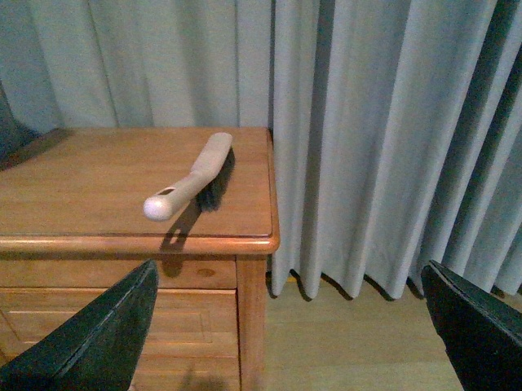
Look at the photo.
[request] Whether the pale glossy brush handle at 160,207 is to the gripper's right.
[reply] no
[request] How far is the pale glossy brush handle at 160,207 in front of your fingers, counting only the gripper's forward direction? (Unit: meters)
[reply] 0.16 metres
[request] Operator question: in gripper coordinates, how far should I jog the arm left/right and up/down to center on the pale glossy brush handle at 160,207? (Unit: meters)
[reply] left 0.09 metres, down 0.07 metres
